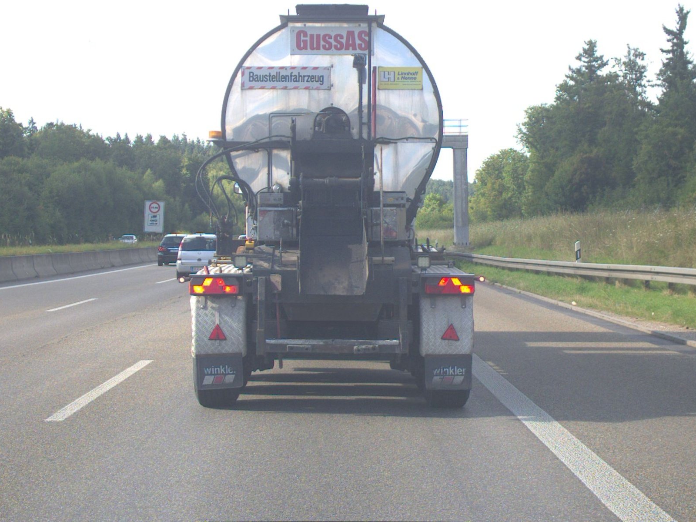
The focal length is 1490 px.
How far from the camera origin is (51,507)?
8.25 m

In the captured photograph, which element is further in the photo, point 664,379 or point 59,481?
point 664,379

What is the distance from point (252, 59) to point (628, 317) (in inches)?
639

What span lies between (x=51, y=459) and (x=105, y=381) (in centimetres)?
544

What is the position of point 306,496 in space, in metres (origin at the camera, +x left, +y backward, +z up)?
(0.24, -8.72, -1.37)

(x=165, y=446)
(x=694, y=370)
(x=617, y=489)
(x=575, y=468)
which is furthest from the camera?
(x=694, y=370)

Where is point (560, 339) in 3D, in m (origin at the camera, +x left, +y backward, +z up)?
(-3.17, -22.26, -1.15)

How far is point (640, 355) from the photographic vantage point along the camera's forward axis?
1948cm

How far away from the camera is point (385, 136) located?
43.0 feet

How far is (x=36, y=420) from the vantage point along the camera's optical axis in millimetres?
12193

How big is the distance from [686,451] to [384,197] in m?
3.74

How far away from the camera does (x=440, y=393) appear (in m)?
12.4

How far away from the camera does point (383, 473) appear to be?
963 centimetres

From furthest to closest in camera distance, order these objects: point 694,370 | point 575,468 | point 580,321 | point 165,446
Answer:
point 580,321, point 694,370, point 165,446, point 575,468

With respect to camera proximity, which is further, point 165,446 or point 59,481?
point 165,446

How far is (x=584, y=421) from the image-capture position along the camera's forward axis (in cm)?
1248

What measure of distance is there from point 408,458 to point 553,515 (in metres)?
2.04

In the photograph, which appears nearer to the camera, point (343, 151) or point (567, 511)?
point (567, 511)

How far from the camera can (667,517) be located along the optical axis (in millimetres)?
8212

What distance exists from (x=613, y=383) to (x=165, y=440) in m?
6.29

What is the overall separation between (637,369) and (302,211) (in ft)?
19.9

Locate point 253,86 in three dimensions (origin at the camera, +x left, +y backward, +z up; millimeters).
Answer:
(835, -13186, 1533)

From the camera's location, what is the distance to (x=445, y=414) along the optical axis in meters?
12.7
